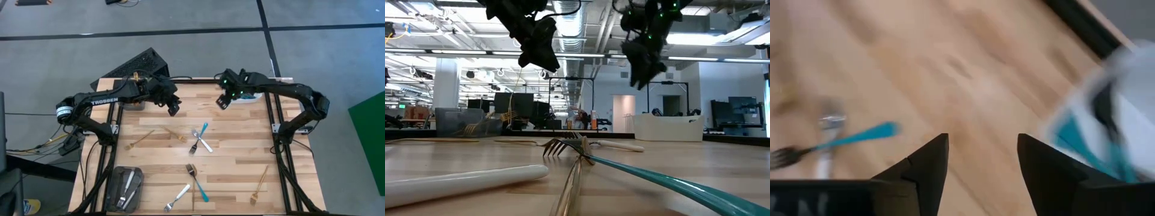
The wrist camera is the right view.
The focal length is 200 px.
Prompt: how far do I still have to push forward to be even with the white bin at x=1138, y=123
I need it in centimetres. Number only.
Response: 12.4

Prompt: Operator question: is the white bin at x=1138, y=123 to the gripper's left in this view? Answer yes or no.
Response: No.

